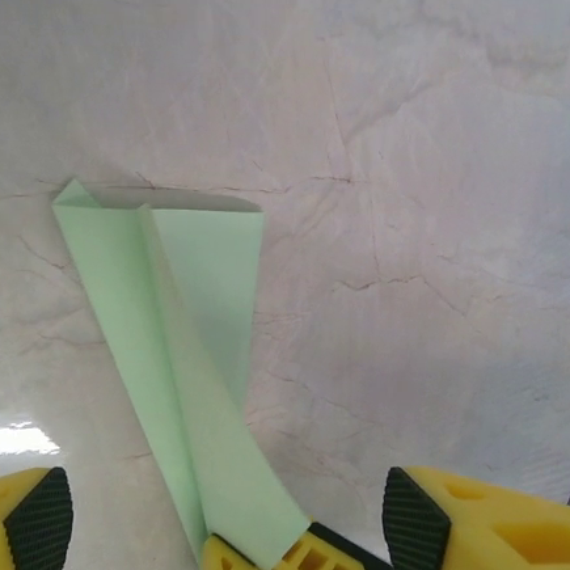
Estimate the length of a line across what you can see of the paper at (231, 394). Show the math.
Real span ≈ 12.8 cm
Opposite edges: (156, 210), (292, 543)
Span in the image = √((292 - 156)² + (543 - 210)²) = 360 px
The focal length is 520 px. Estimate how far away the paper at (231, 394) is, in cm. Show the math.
Depth = focal length × real span / span in the image = 520 × 12.8 / 360 = 18.5 cm
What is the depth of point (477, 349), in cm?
33.7
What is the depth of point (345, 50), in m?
0.205
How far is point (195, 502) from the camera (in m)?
0.217
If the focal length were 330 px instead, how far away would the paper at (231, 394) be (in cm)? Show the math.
Depth = focal length × real span / span in the image = 330 × 12.8 / 360 = 11.7 cm
